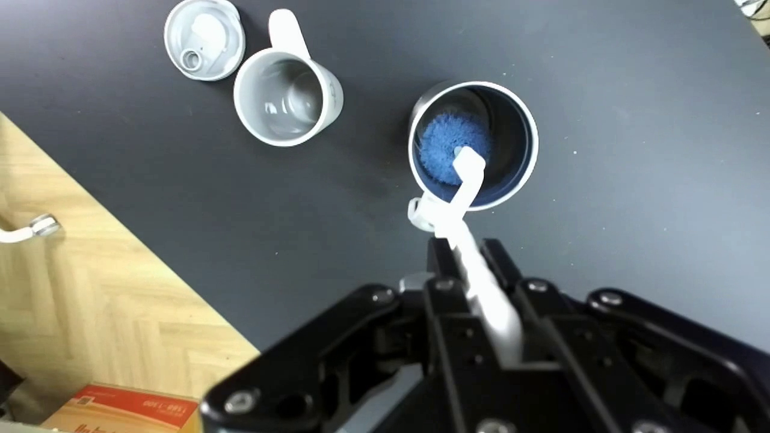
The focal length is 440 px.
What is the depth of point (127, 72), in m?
0.522
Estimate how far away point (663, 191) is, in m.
0.511
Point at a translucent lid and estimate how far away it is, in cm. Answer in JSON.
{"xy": [204, 38], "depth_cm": 49.2}
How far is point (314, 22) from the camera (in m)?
0.488
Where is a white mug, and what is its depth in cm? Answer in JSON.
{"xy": [287, 94], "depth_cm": 50.3}
